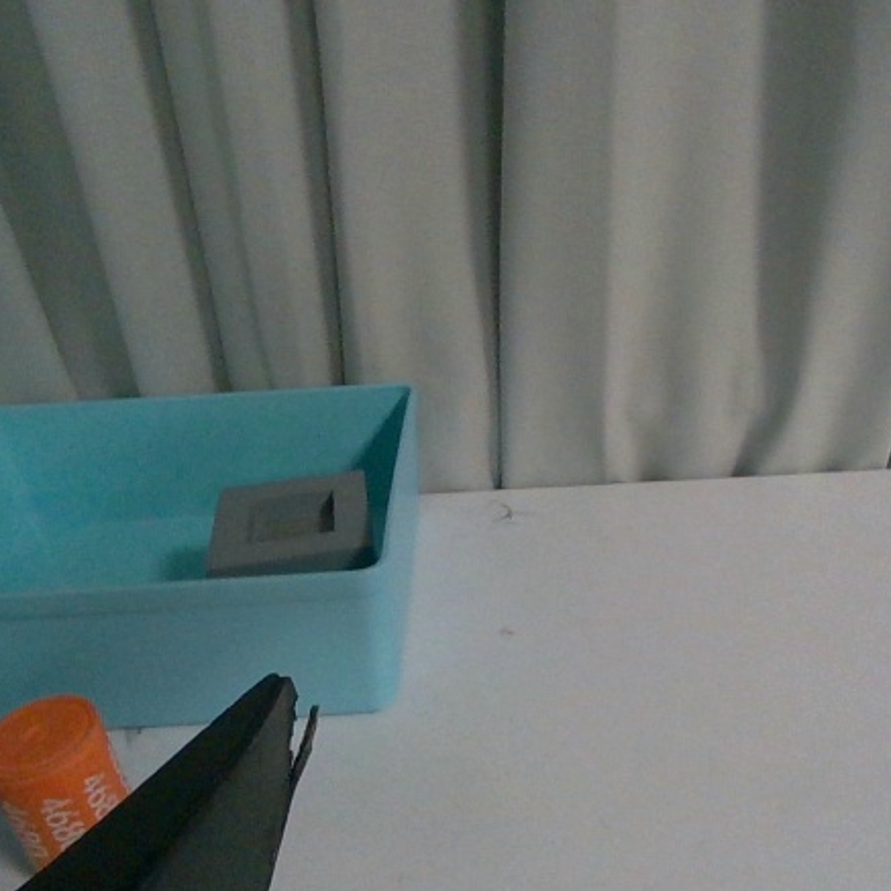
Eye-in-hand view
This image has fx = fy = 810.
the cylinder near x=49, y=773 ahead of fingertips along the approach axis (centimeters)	14.9
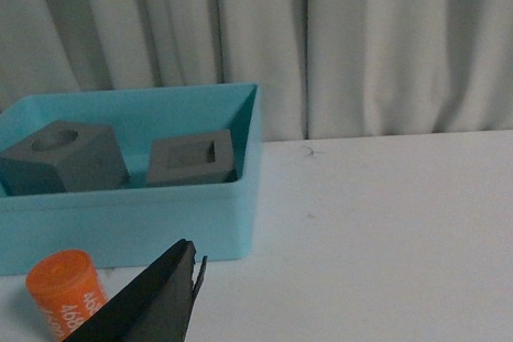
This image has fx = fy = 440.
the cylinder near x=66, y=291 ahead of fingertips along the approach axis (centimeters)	15.0
